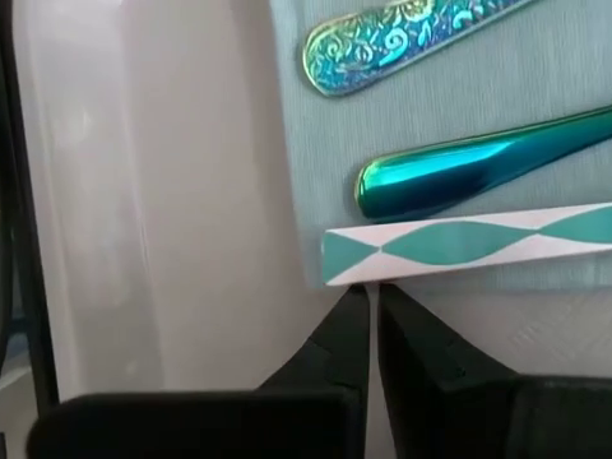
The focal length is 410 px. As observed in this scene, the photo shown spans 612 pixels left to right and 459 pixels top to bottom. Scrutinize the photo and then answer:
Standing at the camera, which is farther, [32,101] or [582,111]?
[32,101]

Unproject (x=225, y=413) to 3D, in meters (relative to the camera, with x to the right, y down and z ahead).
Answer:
(-0.007, 0.015, 0.035)

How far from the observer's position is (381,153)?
0.105 metres

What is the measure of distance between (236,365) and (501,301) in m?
0.076

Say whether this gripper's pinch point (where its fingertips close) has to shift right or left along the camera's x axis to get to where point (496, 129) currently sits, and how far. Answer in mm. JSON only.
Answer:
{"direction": "right", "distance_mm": 29}

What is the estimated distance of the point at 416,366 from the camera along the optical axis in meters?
0.065

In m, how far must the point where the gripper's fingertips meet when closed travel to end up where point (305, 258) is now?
0.022

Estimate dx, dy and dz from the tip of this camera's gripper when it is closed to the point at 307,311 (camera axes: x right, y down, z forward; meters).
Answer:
(-0.016, 0.004, 0.008)

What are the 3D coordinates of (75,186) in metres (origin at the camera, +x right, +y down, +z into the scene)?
(-0.070, -0.013, 0.131)

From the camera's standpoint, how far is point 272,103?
11.8 centimetres

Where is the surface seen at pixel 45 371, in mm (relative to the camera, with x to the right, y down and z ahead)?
(-84, 46, 138)

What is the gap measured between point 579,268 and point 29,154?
0.506 feet

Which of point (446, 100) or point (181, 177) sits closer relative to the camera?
point (446, 100)

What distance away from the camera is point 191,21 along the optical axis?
126mm

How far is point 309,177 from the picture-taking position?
0.112 m

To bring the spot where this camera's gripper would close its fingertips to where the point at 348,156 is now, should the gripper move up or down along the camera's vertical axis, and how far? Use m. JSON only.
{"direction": "up", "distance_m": 0.038}

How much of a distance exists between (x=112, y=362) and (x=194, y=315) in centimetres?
2.9

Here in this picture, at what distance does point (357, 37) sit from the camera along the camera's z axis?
0.106 meters

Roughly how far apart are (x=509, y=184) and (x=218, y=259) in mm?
82

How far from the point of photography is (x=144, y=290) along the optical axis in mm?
133

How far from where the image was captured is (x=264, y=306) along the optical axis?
0.121 meters

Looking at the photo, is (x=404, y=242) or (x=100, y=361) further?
(x=100, y=361)

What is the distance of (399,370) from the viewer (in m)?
0.075

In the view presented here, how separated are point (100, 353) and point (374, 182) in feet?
0.321

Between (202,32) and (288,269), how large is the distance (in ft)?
0.246
